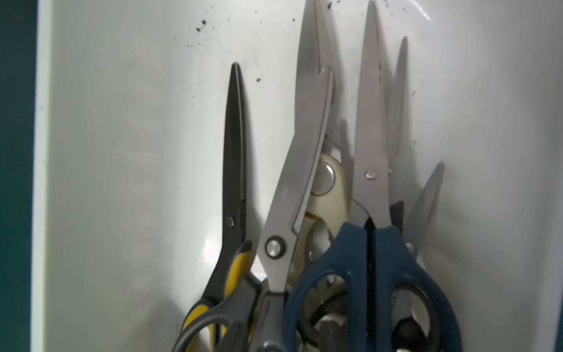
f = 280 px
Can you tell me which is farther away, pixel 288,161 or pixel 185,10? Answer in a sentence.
Of the pair pixel 288,161 and pixel 185,10, the one farther out is pixel 185,10.
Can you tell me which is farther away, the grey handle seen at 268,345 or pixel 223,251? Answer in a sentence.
Of the pair the grey handle seen at 268,345 and pixel 223,251, the one farther out is pixel 223,251.
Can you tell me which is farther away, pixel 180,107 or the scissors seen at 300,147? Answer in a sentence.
Of the pair pixel 180,107 and the scissors seen at 300,147, the one farther out is pixel 180,107.
